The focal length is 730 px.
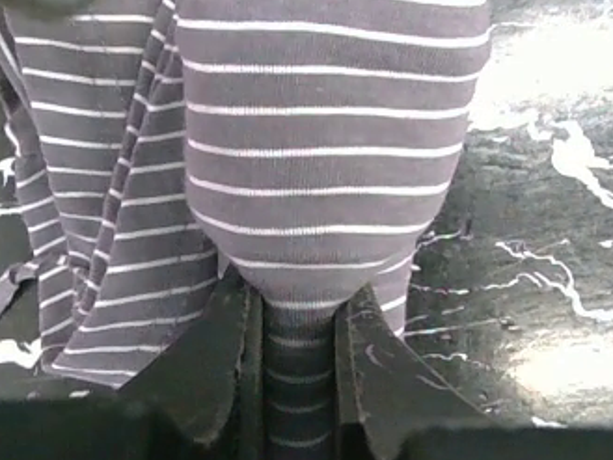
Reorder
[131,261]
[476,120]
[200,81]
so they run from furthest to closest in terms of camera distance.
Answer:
[476,120] → [131,261] → [200,81]

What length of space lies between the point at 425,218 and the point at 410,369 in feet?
0.120

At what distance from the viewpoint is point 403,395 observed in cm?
8.5

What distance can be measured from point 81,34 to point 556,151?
103mm

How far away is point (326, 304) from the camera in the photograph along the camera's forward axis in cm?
12.1

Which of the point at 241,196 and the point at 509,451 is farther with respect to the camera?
the point at 241,196

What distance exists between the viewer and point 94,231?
14.5 centimetres

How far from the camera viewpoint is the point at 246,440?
0.093 m

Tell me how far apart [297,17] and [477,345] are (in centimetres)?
9.6

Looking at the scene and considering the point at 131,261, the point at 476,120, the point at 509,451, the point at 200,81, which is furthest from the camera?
the point at 476,120

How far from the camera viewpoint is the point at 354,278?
0.120 metres

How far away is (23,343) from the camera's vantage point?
0.601 feet

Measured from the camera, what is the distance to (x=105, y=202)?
0.143 meters

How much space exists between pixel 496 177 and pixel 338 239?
0.062m

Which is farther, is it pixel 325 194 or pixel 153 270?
pixel 153 270

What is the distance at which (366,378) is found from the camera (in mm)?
90

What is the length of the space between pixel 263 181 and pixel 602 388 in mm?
103

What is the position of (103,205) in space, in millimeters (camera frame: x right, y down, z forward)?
(-40, -5, 143)

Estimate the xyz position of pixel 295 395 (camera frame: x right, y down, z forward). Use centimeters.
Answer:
(-0.2, 2.7, 12.2)

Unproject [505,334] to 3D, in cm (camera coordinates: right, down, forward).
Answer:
(4.6, 2.4, 16.8)

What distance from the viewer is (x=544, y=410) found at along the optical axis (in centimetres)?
17.0

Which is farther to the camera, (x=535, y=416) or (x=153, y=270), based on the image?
(x=535, y=416)

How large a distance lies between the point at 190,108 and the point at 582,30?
0.304ft
